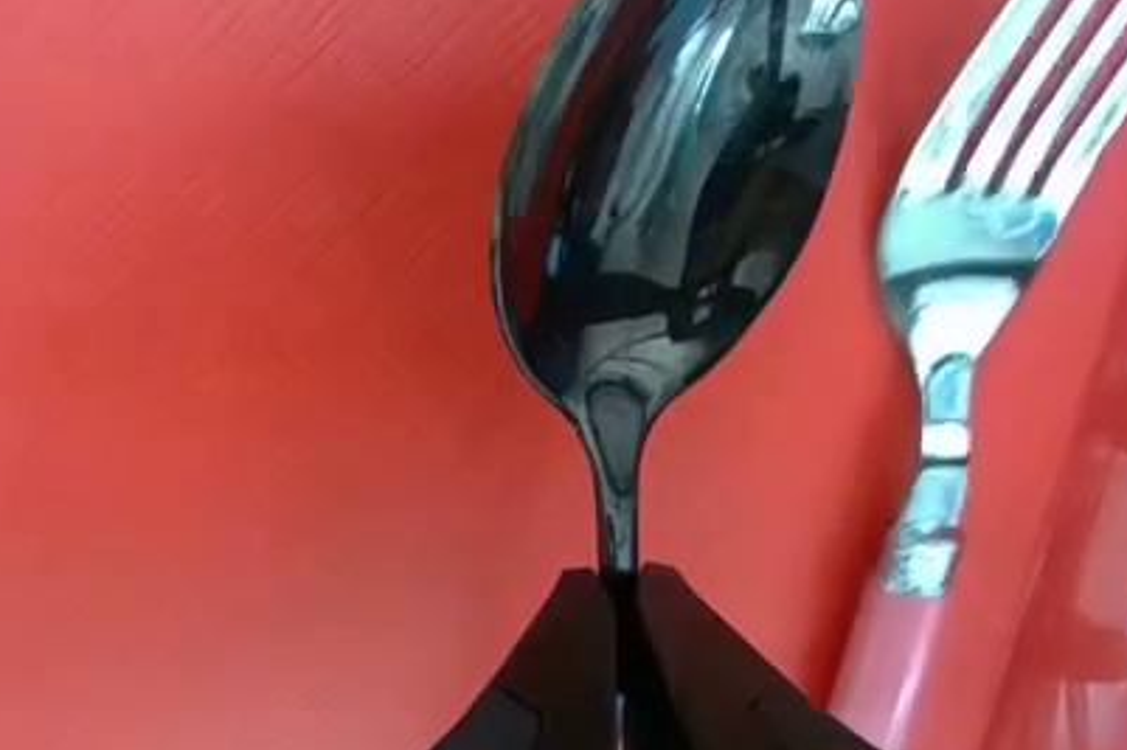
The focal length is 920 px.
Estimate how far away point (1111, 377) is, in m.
0.128
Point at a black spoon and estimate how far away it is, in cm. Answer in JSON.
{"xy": [678, 133], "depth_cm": 8.7}
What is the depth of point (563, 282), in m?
0.091
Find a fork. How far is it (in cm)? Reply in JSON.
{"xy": [985, 198], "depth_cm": 11.5}
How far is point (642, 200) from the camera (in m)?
0.089
